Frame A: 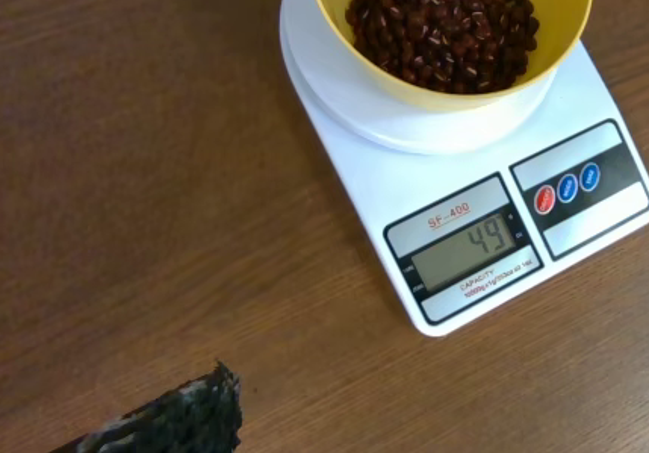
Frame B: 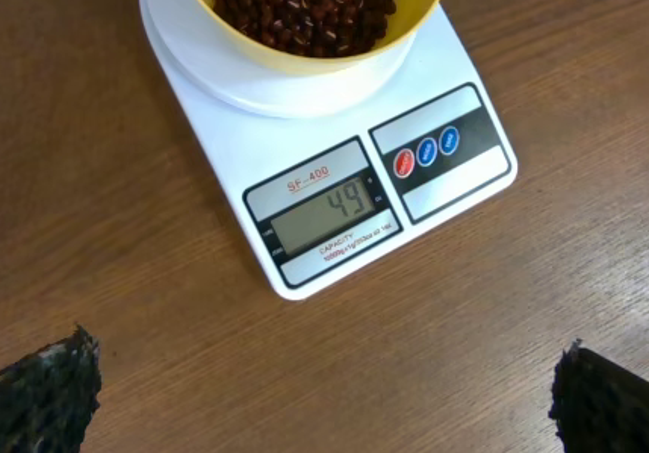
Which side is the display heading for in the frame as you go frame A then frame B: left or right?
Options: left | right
left
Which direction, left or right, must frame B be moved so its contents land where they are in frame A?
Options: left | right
right
